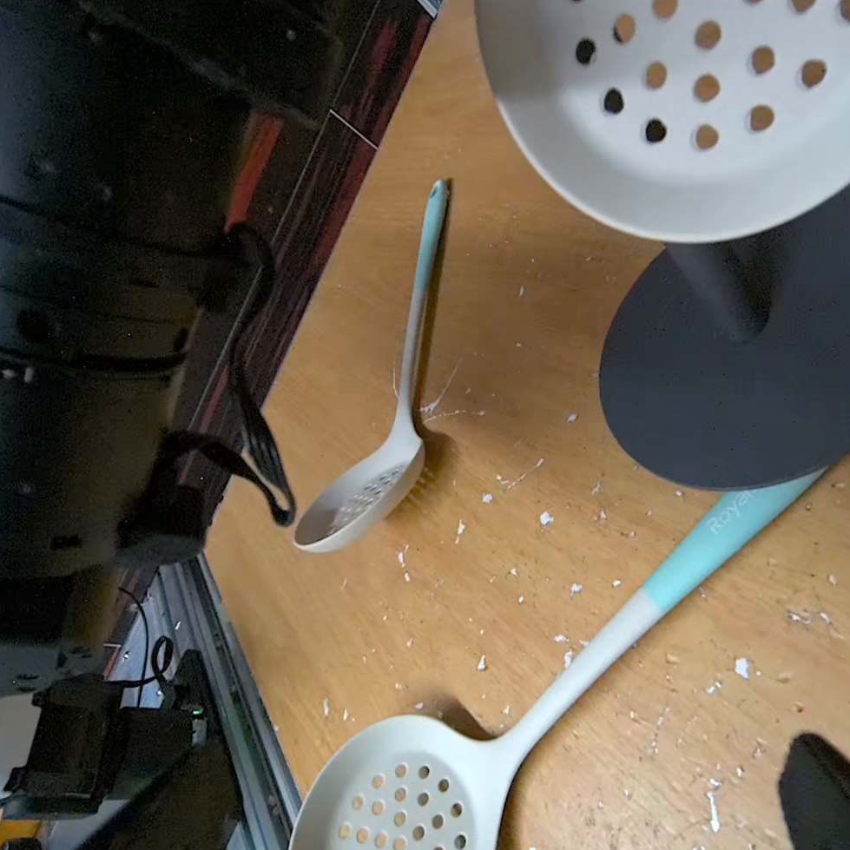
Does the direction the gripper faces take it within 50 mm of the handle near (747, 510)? no
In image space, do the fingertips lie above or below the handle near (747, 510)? below
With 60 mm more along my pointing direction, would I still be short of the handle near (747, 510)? yes
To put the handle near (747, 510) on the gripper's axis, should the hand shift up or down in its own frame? down
